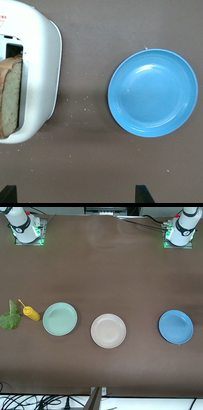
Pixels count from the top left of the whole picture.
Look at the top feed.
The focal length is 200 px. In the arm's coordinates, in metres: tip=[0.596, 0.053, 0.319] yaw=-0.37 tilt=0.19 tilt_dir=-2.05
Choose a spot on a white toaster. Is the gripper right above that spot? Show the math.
White toaster: pixel (44, 54)
Where the gripper would land: (88, 102)
Error right in the picture ≈ -0.060 m
Error up in the picture ≈ 0.109 m
Picture right, in the arm's axes = (cos(yaw), sin(yaw)) = (cos(-0.37), sin(-0.37)) = (0.932, -0.362)
Picture up, in the arm's axes = (-sin(yaw), cos(yaw)) = (0.362, 0.932)
Move = error right × picture right + error up × picture up = -0.060 × (0.932, -0.362) + 0.109 × (0.362, 0.932) = (-0.016, 0.123) m
New position = tip + move = (0.596, 0.053) + (-0.016, 0.123) = (0.580, 0.176) m
Distance to move = √((-0.016)² + 0.123²) = 0.124 m
Lined up (within 0.02 m)? 0.124 ≥ 0.02, so no
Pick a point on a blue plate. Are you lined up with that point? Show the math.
Blue plate: pixel (152, 93)
Where the gripper would land: (88, 102)
Error right in the picture ≈ 0.150 m
Error up in the picture ≈ 0.020 m
Picture right, in the arm's axes = (cos(yaw), sin(yaw)) = (cos(-0.37), sin(-0.37)) = (0.932, -0.362)
Picture up, in the arm's axes = (-sin(yaw), cos(yaw)) = (0.362, 0.932)
Move = error right × picture right + error up × picture up = 0.150 × (0.932, -0.362) + 0.020 × (0.362, 0.932) = (0.147, -0.036) m
New position = tip + move = (0.596, 0.053) + (0.147, -0.036) = (0.743, 0.017) m
Distance to move = √(0.147² + (-0.036)²) = 0.151 m
Lined up (within 0.02 m)? 0.151 ≥ 0.02, so no
